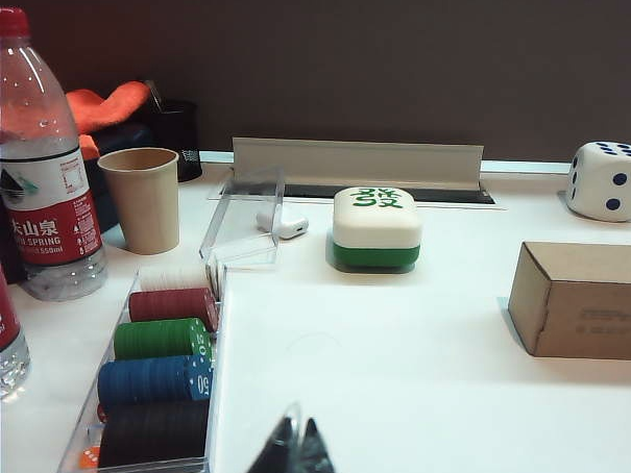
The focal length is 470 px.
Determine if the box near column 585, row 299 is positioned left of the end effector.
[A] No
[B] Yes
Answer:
[A] No
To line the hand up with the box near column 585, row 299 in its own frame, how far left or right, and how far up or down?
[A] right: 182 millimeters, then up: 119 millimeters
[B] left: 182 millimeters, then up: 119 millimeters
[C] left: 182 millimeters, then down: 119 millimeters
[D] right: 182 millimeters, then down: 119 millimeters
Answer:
[D] right: 182 millimeters, then down: 119 millimeters
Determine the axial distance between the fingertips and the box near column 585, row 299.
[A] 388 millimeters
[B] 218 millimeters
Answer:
[B] 218 millimeters
